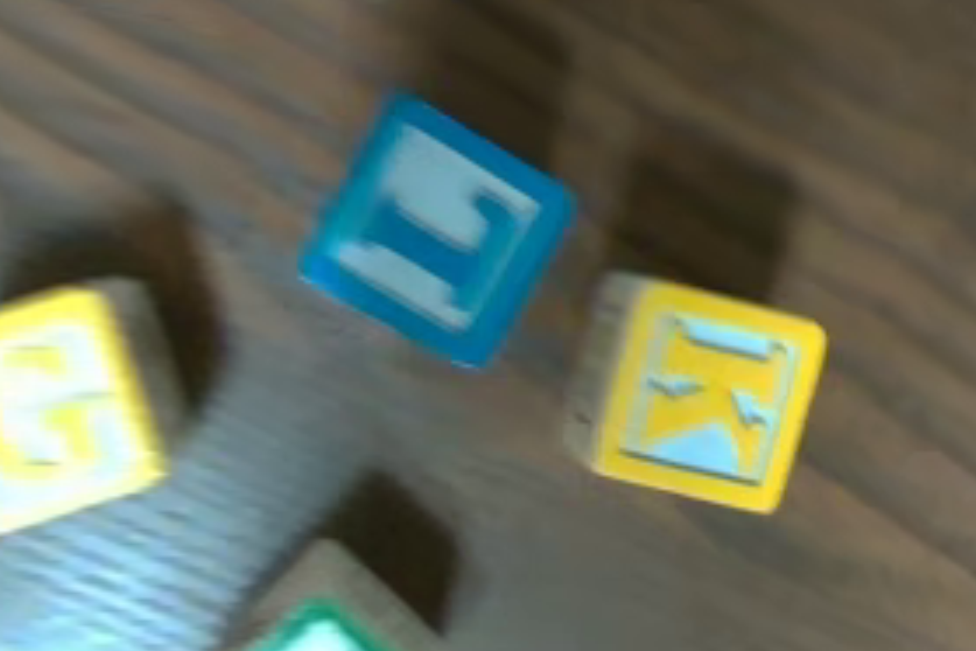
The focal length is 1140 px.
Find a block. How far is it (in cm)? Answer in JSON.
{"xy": [446, 218], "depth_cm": 16.4}
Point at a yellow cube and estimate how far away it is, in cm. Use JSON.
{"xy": [704, 362], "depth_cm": 17.0}
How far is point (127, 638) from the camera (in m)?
0.20
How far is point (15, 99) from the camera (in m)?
0.18
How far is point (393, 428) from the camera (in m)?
0.20
